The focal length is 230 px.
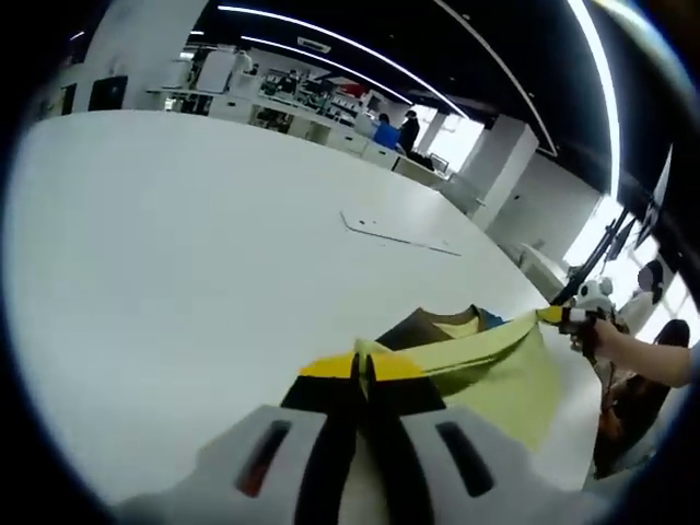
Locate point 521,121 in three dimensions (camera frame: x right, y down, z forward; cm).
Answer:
(294.9, -247.1, 290.6)

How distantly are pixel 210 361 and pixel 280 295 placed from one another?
0.291 feet

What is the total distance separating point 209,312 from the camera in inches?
5.71

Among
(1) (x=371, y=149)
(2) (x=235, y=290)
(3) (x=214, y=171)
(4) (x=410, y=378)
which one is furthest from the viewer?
(1) (x=371, y=149)

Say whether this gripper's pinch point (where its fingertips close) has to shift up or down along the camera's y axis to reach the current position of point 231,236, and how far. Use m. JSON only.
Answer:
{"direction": "up", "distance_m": 0.072}

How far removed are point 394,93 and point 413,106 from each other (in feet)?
2.437

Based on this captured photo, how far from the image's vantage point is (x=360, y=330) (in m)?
0.202

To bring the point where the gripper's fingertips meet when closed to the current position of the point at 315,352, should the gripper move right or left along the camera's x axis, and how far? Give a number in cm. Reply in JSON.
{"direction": "left", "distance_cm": 3.1}

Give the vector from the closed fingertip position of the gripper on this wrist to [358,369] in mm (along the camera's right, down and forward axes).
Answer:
(2, 5, -19)

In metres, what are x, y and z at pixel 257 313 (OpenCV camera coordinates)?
(-0.082, 0.045, 0.168)

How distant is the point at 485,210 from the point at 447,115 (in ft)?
10.411

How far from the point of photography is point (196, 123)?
0.505 meters

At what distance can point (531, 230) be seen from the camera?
3738mm

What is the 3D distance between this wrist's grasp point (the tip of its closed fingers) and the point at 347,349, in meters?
0.061

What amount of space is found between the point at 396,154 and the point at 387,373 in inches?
98.29

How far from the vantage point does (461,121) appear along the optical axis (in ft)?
15.404

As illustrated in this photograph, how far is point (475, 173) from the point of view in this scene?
3796 mm

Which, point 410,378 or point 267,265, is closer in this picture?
point 410,378

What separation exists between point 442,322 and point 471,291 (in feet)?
0.523

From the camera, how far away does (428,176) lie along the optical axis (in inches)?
110.14

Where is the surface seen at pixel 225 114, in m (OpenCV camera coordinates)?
(-1.121, -1.188, 1.409)

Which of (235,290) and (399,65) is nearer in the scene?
(235,290)

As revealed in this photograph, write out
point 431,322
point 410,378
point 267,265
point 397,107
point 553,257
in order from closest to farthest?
point 410,378 → point 267,265 → point 431,322 → point 553,257 → point 397,107

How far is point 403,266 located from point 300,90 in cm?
586.5

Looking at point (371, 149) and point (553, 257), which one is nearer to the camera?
point (371, 149)

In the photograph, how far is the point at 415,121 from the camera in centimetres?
376.1

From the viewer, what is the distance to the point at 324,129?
6.780ft
